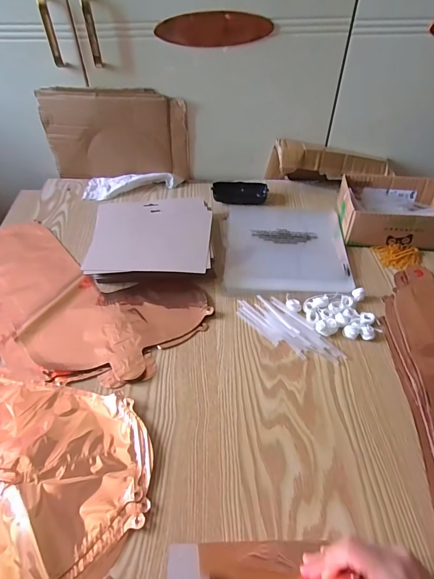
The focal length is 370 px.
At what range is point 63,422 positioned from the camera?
0.437 m

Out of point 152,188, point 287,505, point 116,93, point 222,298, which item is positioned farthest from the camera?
point 152,188

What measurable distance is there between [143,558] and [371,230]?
0.560 m

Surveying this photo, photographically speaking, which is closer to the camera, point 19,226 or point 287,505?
point 287,505

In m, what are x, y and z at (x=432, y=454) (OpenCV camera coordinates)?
(0.241, 0.185, 0.413)

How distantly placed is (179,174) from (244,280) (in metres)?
0.339

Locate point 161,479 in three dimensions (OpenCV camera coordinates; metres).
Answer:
(-0.060, 0.205, 0.396)

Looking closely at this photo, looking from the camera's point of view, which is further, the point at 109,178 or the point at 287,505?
the point at 109,178

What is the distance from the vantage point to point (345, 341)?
51.8cm

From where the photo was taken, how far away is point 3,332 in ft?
1.742

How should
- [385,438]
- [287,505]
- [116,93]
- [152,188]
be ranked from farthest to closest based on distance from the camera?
1. [152,188]
2. [116,93]
3. [385,438]
4. [287,505]

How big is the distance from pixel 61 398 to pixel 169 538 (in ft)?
0.682

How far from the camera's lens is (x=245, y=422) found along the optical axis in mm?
440

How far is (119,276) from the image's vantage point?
601 mm

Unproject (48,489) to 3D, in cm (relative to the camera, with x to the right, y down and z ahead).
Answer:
(-17.6, 21.0, 38.6)

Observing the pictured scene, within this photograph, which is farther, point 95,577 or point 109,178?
point 109,178

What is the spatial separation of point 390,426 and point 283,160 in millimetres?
524

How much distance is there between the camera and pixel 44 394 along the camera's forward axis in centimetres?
46.5

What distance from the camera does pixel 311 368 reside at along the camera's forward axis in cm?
48.9

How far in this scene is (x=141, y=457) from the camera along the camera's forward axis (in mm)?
408

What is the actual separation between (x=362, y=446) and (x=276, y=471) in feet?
0.346

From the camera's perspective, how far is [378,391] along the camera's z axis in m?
0.467

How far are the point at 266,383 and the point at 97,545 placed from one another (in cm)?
24.8
